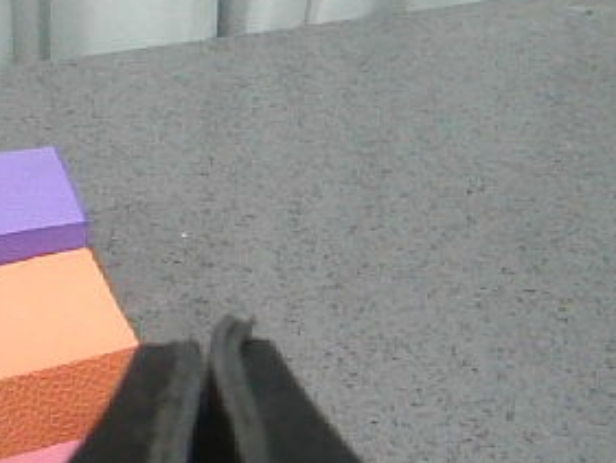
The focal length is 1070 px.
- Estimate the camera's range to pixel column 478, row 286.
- 0.532 m.
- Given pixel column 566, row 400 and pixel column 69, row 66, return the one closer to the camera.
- Pixel column 566, row 400.
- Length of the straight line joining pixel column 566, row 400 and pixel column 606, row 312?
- 0.068 m.
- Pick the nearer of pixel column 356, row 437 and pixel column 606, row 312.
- Pixel column 356, row 437.
